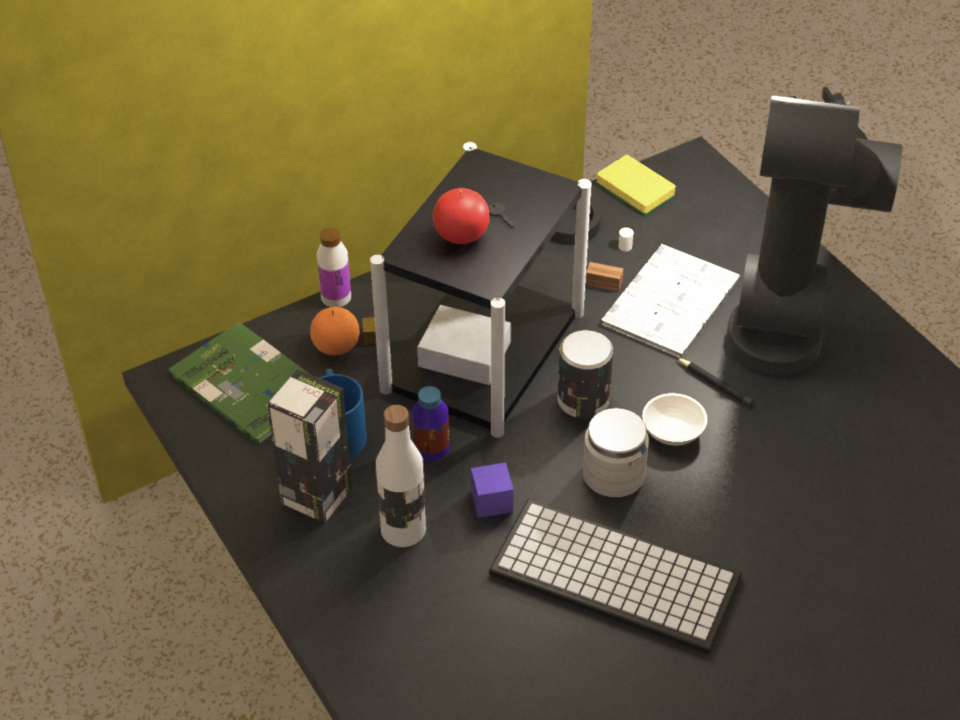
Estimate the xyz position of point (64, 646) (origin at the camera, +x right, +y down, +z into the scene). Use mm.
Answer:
(-727, 501, 2856)

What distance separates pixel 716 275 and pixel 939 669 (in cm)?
72.9

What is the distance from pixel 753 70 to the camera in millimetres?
3998

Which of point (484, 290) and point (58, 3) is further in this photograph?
point (58, 3)

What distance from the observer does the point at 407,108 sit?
2843 mm

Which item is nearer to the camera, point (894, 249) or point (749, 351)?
point (749, 351)

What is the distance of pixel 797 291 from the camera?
228.9cm

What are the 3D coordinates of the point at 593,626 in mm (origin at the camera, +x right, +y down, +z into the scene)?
(144, 338, 2072)

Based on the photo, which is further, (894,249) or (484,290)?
(894,249)

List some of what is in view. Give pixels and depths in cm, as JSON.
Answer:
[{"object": "box", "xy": [459, 344], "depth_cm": 233.4}, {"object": "block", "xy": [604, 276], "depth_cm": 247.7}]

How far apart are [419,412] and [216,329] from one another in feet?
2.756

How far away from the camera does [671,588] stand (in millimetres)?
2093

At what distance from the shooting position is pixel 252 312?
116.54 inches

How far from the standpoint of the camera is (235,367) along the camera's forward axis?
2.372 metres

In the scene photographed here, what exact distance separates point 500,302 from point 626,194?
1.891ft

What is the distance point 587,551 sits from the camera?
2.132 metres

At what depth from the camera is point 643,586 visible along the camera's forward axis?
2093mm

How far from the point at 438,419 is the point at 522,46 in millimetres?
947
